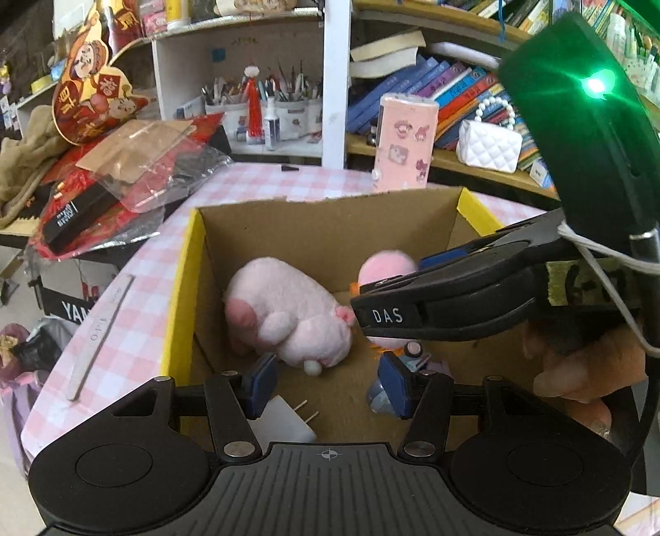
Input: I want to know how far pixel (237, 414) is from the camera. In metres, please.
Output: 0.075
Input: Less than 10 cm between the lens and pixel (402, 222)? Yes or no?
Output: No.
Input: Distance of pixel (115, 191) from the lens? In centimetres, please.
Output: 38.1
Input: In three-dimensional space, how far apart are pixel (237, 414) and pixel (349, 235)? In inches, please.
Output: 8.3
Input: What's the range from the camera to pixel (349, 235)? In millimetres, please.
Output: 266
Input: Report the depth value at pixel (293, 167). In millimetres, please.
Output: 548
